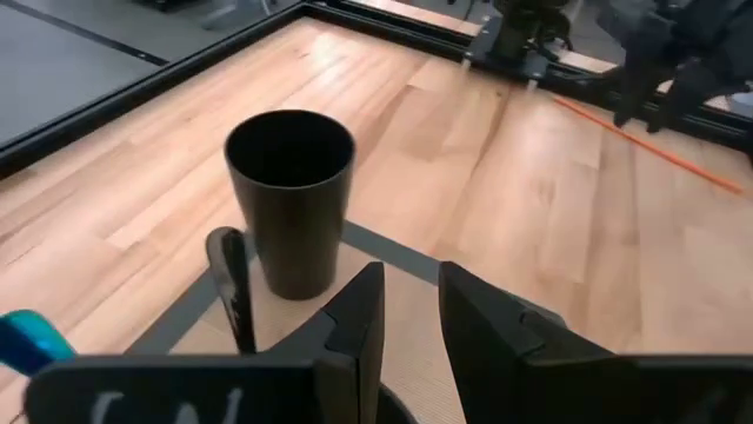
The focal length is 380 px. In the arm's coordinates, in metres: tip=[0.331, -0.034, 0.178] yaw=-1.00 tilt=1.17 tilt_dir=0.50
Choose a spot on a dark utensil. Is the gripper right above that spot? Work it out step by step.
Dark utensil: pixel (231, 289)
Where the gripper would land: below the image
Offset right in the image ≈ -0.072 m
Offset up in the image ≈ 0.045 m
Image right, in the arm's axes = (cos(yaw), sin(yaw)) = (cos(-1.00), sin(-1.00)) = (0.540, -0.841)
Image up, in the arm's axes = (-sin(yaw), cos(yaw)) = (0.841, 0.540)
Move = offset right * image right + offset up * image up = -0.072 * (0.540, -0.841) + 0.045 * (0.841, 0.540) = (-0.001, 0.085) m
New position = tip + move = (0.331, -0.034) + (-0.001, 0.085) = (0.330, 0.051) m
Distance to move = sqrt((-0.001)^2 + 0.085^2) = 0.085 m
Lined up (within 0.02 m)? 0.085 >= 0.02, so no
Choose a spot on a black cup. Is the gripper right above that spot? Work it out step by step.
Black cup: pixel (290, 201)
Where the gripper would land: below the image
Offset right in the image ≈ -0.051 m
Offset up in the image ≈ 0.092 m
Image right, in the arm's axes = (cos(yaw), sin(yaw)) = (cos(-1.00), sin(-1.00)) = (0.540, -0.841)
Image up, in the arm's axes = (-sin(yaw), cos(yaw)) = (0.841, 0.540)
Move = offset right * image right + offset up * image up = -0.051 * (0.540, -0.841) + 0.092 * (0.841, 0.540) = (0.050, 0.093) m
New position = tip + move = (0.331, -0.034) + (0.050, 0.093) = (0.381, 0.059) m
Distance to move = sqrt(0.050^2 + 0.093^2) = 0.106 m
Lined up (within 0.02 m)? 0.106 >= 0.02, so no
